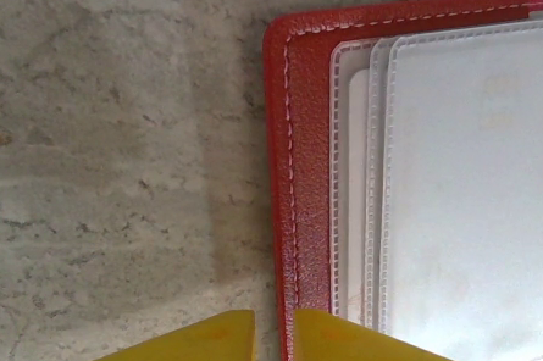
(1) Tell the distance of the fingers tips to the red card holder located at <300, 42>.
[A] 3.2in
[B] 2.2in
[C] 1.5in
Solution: B
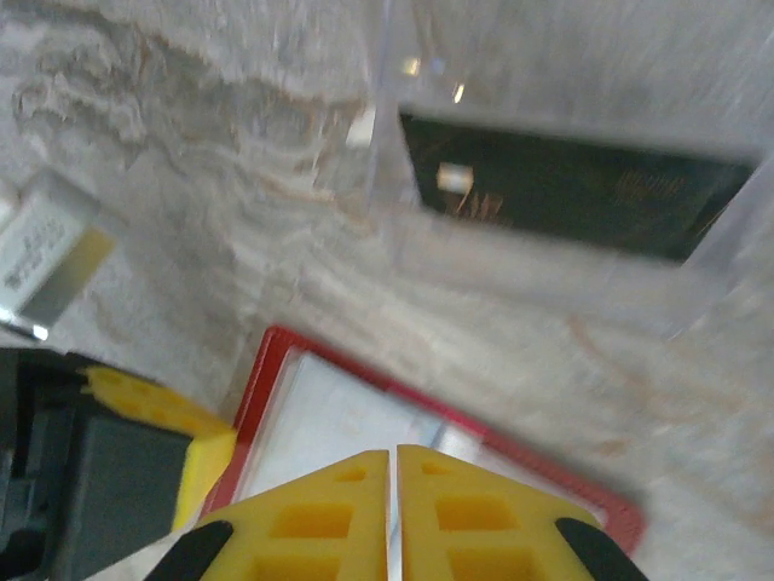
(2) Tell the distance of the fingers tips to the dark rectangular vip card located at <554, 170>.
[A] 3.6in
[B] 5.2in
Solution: A
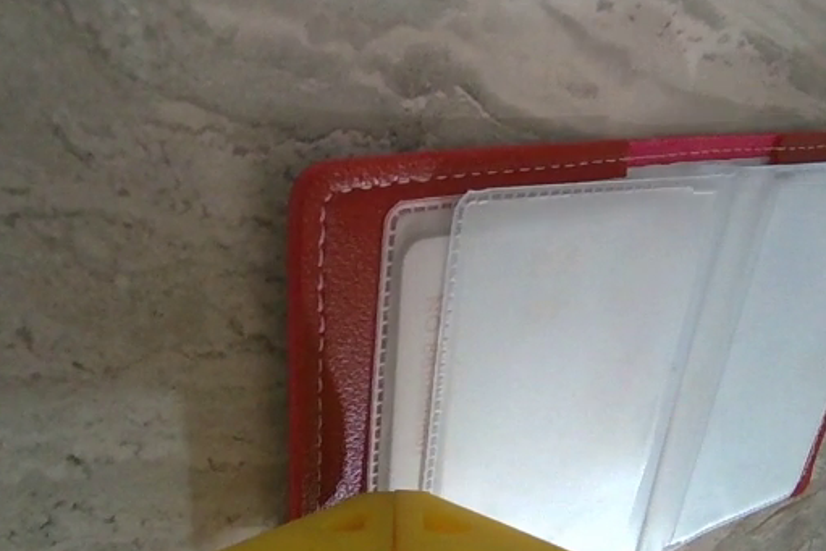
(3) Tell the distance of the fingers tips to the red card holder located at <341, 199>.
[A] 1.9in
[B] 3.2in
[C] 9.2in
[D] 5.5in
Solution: A
